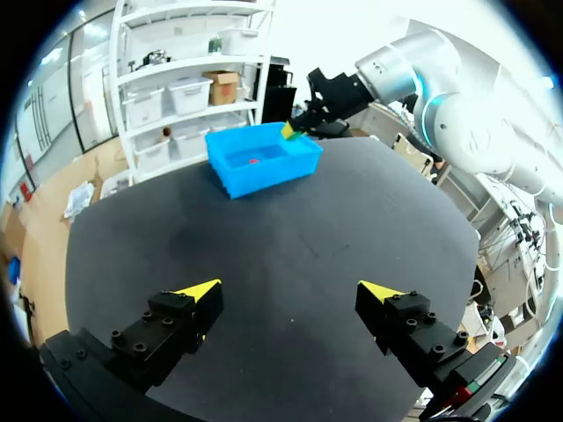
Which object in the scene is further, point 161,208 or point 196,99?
point 196,99

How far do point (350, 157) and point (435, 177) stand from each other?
2.072 m

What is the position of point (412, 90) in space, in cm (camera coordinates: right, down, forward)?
(19.5, -19.7, 19.6)

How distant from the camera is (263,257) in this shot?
0.282 m

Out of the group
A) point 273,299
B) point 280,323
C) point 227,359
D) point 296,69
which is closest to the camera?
point 227,359

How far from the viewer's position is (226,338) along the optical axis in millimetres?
191

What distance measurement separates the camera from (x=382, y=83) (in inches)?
7.88

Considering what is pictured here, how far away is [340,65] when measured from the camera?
1.862 meters

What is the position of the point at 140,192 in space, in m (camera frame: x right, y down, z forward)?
(-0.332, -0.050, 0.313)

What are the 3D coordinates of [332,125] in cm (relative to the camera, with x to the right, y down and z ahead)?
(37.8, -80.0, 148.4)

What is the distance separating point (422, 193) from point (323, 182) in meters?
0.397

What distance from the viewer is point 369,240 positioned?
344 millimetres

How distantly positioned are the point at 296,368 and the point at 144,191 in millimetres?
439

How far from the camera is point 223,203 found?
340 millimetres

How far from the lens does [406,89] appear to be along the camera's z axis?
0.637ft

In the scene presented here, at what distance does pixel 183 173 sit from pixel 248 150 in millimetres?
182

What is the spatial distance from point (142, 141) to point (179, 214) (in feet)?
4.484

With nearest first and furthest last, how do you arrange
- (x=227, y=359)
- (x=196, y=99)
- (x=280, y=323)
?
(x=227, y=359) → (x=280, y=323) → (x=196, y=99)

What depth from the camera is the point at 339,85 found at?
245 mm

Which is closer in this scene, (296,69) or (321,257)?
(321,257)

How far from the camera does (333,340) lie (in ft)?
0.691

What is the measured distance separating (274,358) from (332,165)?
1.565 ft

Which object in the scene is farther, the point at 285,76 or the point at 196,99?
the point at 285,76
